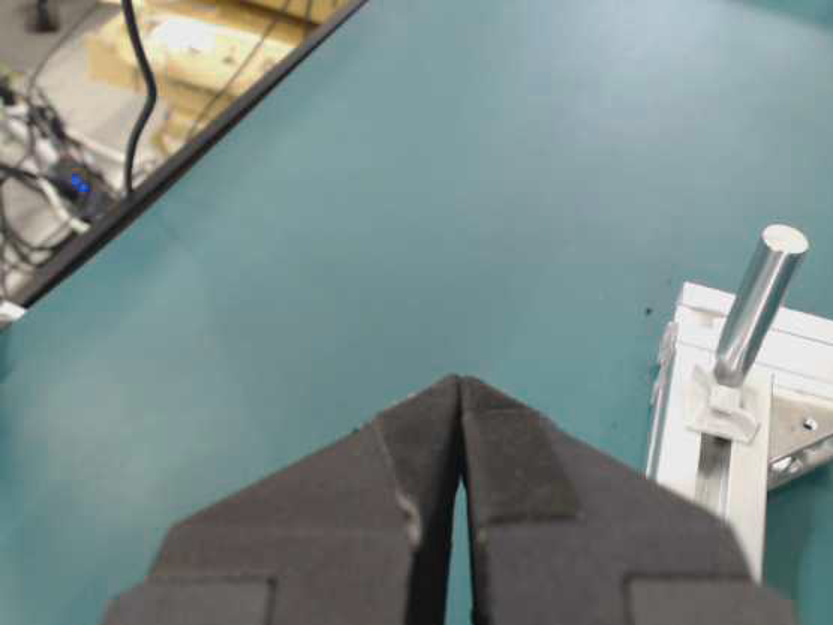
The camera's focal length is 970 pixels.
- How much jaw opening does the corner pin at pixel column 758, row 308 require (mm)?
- 11 millimetres
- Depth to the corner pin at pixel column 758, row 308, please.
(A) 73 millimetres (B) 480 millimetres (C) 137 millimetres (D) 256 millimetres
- (D) 256 millimetres
